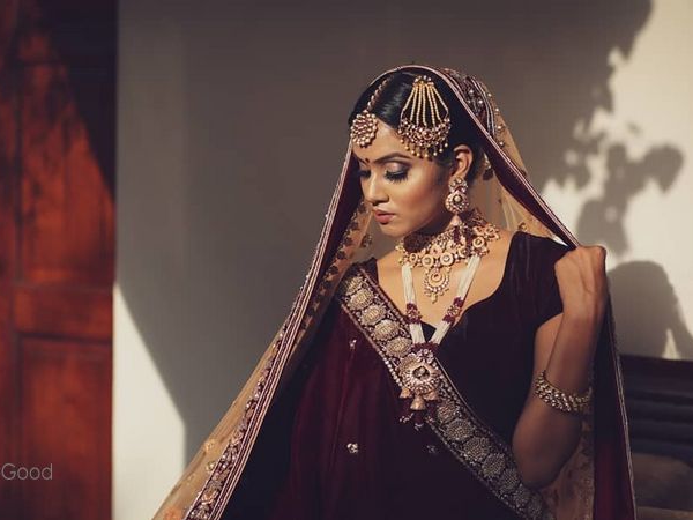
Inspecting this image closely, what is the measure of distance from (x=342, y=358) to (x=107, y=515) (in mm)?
2107

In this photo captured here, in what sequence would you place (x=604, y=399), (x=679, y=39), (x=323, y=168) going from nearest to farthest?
(x=604, y=399) < (x=679, y=39) < (x=323, y=168)

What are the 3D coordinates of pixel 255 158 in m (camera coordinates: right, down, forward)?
(-0.30, -0.34, 3.58)

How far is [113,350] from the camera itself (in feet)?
12.4

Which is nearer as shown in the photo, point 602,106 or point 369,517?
point 369,517

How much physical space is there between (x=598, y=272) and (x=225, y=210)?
188 cm

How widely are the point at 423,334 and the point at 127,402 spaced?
6.22ft

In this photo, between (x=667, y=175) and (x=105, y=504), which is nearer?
(x=667, y=175)

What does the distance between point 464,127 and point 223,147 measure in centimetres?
160

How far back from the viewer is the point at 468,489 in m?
2.07

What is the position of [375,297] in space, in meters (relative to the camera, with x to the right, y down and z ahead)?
(0.06, 0.08, 2.24)

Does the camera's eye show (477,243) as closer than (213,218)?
Yes

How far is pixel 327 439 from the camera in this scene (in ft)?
7.31

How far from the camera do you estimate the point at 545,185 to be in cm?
314

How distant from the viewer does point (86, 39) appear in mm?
3916

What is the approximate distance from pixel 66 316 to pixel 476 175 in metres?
2.26

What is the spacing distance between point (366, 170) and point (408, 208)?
0.39 ft

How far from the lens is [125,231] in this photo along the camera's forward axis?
12.2ft

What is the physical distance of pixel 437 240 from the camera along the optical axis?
7.22 feet

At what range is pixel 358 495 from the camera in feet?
7.01

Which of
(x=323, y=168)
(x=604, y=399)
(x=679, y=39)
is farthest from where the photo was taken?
(x=323, y=168)

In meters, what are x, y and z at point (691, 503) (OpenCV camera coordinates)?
(0.84, 0.60, 2.66)

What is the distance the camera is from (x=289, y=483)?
226 cm
